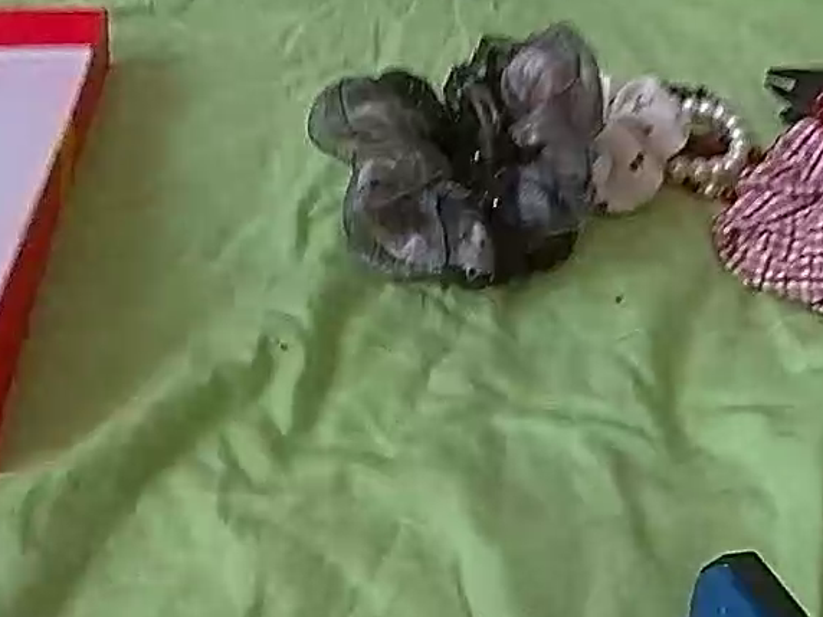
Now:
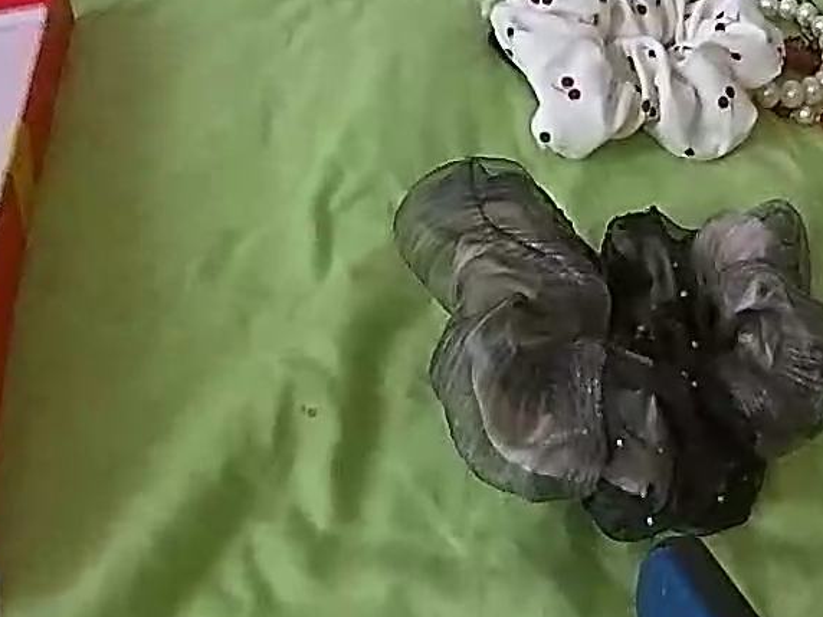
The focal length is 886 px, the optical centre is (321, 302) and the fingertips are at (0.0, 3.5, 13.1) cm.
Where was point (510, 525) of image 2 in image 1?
[432, 434]
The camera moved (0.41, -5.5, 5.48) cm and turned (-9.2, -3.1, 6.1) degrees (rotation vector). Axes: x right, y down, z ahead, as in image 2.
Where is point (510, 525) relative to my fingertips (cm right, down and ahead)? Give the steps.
Match in image 1: (432, 434)
Lens distortion: small
Without the rotation = (432, 434) rotated by (9.2, 3.1, -6.1) degrees = (486, 276)
Shift in y = 276 - 525 = -249 px
Pixels from centre = 276 - 302 = -26 px
Depth = (focal length * move down - pixels from centre * move ahead) / shift = (886 * (-5.5) - (-26) * 5.48) / (-249) = (-4873 - (-142.48)) / (-249) = -4730.52 / (-249) = 19.0 cm
Right of the camera: about 4.2 cm
Down from the camera: about 5.0 cm
From the fingertips = (right, down, depth) - fingertips = (4.2, 5.0, 19.0) - (0.0, 3.5, 13.1) = (4.2, 1.5, 5.9) cm
Between the fingers? no
